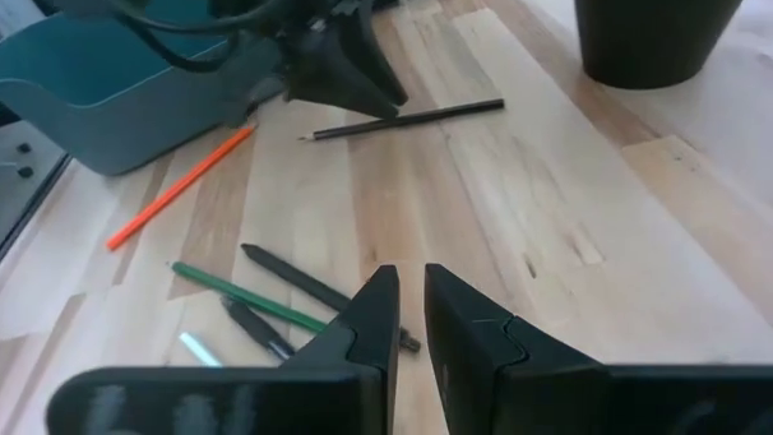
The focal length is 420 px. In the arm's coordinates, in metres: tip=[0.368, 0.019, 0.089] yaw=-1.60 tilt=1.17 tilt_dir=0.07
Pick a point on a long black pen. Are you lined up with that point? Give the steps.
Long black pen: pixel (311, 286)
Going straight down, the gripper lands at: (449, 420)
Error right in the picture ≈ -0.069 m
Error up in the picture ≈ 0.077 m
Picture right, in the arm's axes = (cos(yaw), sin(yaw)) = (cos(-1.60), sin(-1.60)) = (-0.029, -1.000)
Picture up, in the arm's axes = (-sin(yaw), cos(yaw)) = (1.000, -0.029)
Move = error right × picture right + error up × picture up = -0.069 × (-0.029, -1.000) + 0.077 × (1.000, -0.029) = (0.079, 0.067) m
Goal = tip + move = (0.368, 0.019) + (0.079, 0.067) = (0.447, 0.086) m
Distance to move = √(0.079² + 0.067²) = 0.104 m
Lined up (within 0.02 m)? 0.104 ≥ 0.02, so no
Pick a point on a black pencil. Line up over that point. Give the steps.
Black pencil: pixel (490, 105)
Going straight down, the gripper lands at: (449, 420)
Error right in the picture ≈ 0.063 m
Error up in the picture ≈ 0.227 m
Picture right, in the arm's axes = (cos(yaw), sin(yaw)) = (cos(-1.60), sin(-1.60)) = (-0.029, -1.000)
Picture up, in the arm's axes = (-sin(yaw), cos(yaw)) = (1.000, -0.029)
Move = error right × picture right + error up × picture up = 0.063 × (-0.029, -1.000) + 0.227 × (1.000, -0.029) = (0.225, -0.070) m
Goal = tip + move = (0.368, 0.019) + (0.225, -0.070) = (0.593, -0.051) m
Distance to move = √(0.225² + (-0.070)²) = 0.236 m
Lined up already (within 0.02 m)? 0.236 ≥ 0.02, so no
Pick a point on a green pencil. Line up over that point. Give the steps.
Green pencil: pixel (200, 277)
Going straight down, the gripper lands at: (449, 420)
Error right in the picture ≈ -0.151 m
Error up in the picture ≈ 0.100 m
Picture right, in the arm's axes = (cos(yaw), sin(yaw)) = (cos(-1.60), sin(-1.60)) = (-0.029, -1.000)
Picture up, in the arm's axes = (-sin(yaw), cos(yaw)) = (1.000, -0.029)
Move = error right × picture right + error up × picture up = -0.151 × (-0.029, -1.000) + 0.100 × (1.000, -0.029) = (0.104, 0.148) m
Goal = tip + move = (0.368, 0.019) + (0.104, 0.148) = (0.472, 0.167) m
Distance to move = √(0.104² + 0.148²) = 0.181 m
Lined up already (within 0.02 m)? 0.181 ≥ 0.02, so no
